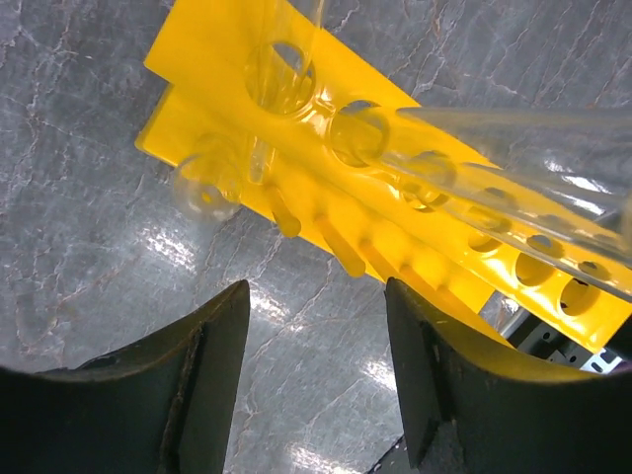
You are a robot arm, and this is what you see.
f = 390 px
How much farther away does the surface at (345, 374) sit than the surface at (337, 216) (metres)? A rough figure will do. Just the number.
0.06
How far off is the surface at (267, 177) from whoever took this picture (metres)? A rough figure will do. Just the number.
0.20
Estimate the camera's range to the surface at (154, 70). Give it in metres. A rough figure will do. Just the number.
0.11
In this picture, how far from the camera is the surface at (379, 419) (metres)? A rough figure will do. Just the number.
0.29
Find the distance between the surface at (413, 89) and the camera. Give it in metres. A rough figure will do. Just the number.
0.22
